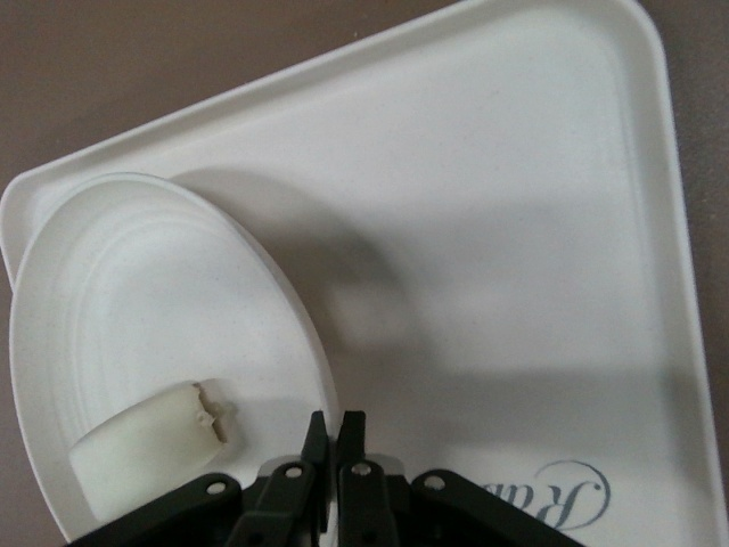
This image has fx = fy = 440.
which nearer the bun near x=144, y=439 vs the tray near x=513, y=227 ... the tray
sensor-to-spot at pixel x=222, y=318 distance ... 183mm
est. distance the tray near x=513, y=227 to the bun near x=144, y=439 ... 166mm
